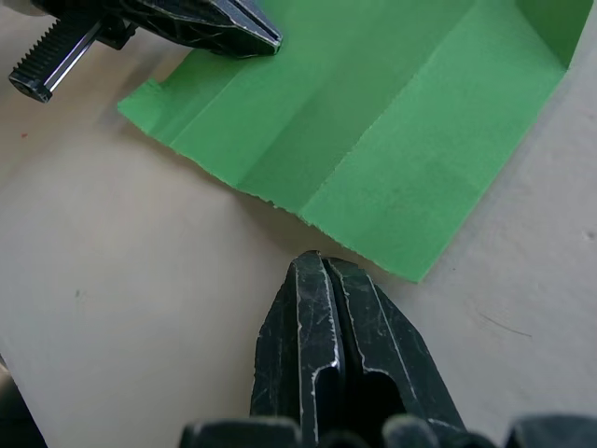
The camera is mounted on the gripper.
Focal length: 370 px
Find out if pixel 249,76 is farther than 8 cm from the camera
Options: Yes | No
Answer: Yes
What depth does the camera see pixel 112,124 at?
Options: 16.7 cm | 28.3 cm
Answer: 16.7 cm
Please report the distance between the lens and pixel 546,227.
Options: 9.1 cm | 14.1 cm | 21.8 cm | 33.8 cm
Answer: 9.1 cm
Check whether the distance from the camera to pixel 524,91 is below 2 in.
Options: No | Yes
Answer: No
